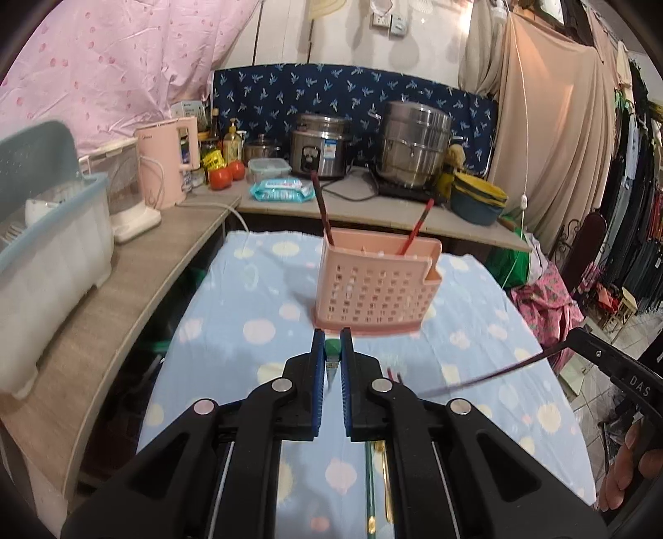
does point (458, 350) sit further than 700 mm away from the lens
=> No.
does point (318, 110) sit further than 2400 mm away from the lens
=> No.
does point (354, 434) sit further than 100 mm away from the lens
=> No.
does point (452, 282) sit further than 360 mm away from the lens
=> Yes.
